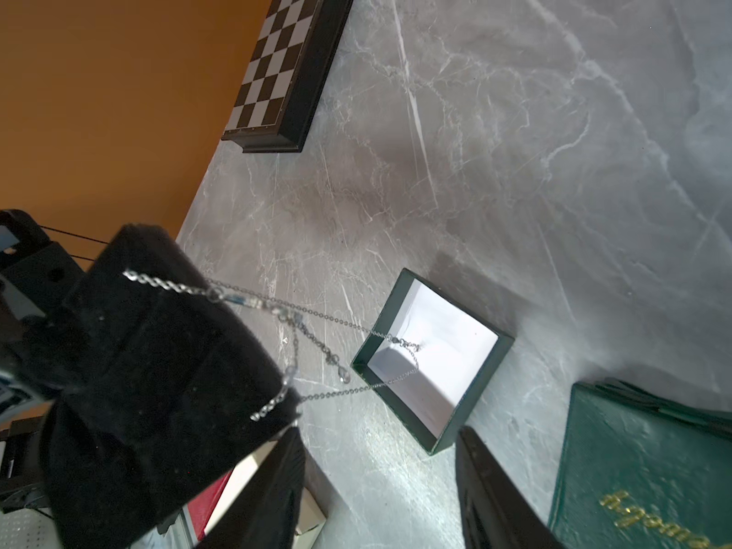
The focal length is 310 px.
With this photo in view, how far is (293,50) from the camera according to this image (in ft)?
1.31

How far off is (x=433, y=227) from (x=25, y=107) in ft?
2.01

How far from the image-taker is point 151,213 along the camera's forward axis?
1.989ft

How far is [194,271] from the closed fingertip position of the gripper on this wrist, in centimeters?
7.6

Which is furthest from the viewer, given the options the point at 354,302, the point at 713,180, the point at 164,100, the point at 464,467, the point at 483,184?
the point at 164,100

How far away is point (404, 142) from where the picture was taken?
29.6 cm

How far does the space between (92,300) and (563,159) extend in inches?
10.03

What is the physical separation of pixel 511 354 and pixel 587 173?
12.0cm

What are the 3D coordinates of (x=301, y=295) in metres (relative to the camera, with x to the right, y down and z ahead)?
(-0.069, 0.021, 0.337)

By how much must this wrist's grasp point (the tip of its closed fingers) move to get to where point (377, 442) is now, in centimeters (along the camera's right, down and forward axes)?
(0.5, 7.4, 14.8)

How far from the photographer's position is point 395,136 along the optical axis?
1.000 ft

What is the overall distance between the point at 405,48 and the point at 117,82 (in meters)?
0.48

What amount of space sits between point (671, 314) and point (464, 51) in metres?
0.25

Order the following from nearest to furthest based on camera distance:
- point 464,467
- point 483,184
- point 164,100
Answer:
point 464,467
point 483,184
point 164,100

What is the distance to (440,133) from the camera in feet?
0.89

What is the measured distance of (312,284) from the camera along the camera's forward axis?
1.086ft

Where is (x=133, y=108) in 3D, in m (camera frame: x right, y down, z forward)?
(-0.391, -0.262, 0.531)

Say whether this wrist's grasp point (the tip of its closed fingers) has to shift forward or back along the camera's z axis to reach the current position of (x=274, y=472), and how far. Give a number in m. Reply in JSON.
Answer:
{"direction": "back", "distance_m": 0.021}

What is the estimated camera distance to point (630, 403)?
0.14 m

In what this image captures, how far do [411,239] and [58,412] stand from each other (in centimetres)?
22.4

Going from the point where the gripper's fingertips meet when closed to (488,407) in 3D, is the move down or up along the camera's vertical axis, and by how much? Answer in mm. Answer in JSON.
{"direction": "down", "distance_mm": 33}

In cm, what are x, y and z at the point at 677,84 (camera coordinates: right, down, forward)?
(18.6, -10.5, 17.2)

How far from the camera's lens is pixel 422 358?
0.772 ft

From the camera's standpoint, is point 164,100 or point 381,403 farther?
point 164,100

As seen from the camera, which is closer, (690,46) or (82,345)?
(82,345)

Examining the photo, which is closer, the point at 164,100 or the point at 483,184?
the point at 483,184

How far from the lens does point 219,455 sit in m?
0.10
